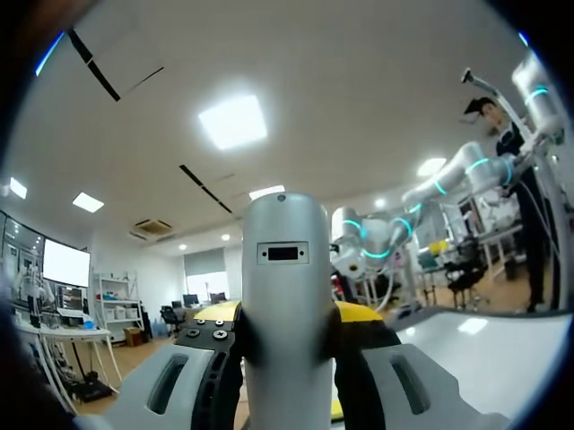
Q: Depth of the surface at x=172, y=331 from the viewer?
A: Somewhere near 11.7 ft.
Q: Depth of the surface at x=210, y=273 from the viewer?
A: Somewhere near 16.7 ft.
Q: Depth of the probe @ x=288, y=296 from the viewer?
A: Somewhere near 0.3 ft.
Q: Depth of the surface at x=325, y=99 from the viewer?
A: Somewhere near 5.6 ft.
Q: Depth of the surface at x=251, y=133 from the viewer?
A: Somewhere near 6.1 ft.
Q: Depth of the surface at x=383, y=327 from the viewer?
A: Somewhere near 0.2 ft.
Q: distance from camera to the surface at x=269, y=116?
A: It's about 6.0 ft away.
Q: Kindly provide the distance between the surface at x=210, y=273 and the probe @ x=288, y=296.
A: Best guess: 18.8 ft.
